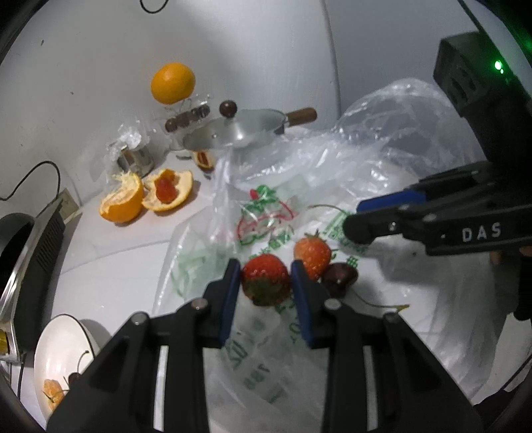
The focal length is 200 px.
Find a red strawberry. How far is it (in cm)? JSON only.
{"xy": [265, 279], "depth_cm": 11.2}
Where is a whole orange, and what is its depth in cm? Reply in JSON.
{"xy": [173, 83], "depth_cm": 29.9}
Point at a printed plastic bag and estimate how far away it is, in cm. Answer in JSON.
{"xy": [266, 226], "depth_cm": 18.1}
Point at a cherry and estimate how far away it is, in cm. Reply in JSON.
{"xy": [340, 278], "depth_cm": 13.7}
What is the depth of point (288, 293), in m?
0.122
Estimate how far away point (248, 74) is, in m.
0.495
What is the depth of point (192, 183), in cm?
28.4
